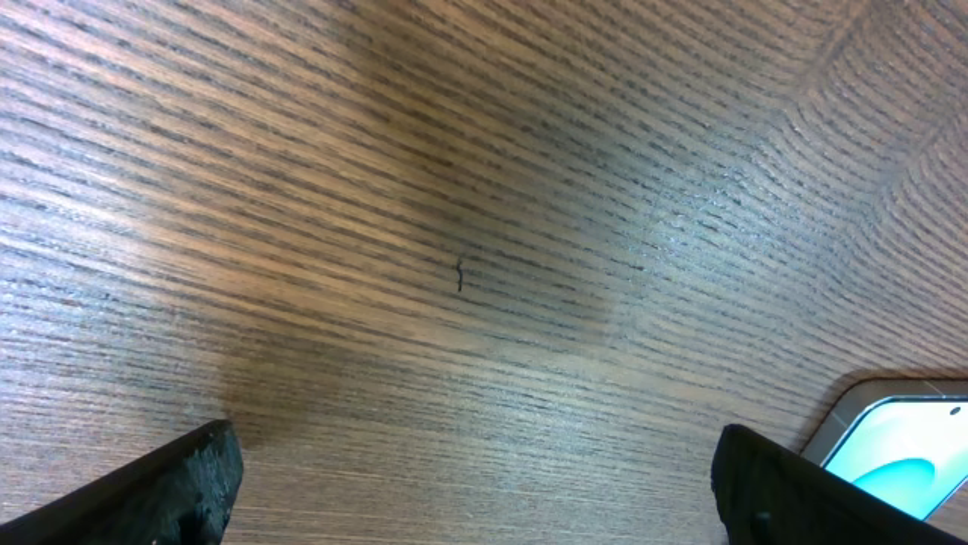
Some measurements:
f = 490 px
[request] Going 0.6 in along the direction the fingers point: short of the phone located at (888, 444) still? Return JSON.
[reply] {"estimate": true}
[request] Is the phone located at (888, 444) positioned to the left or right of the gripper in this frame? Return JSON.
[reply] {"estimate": "right"}
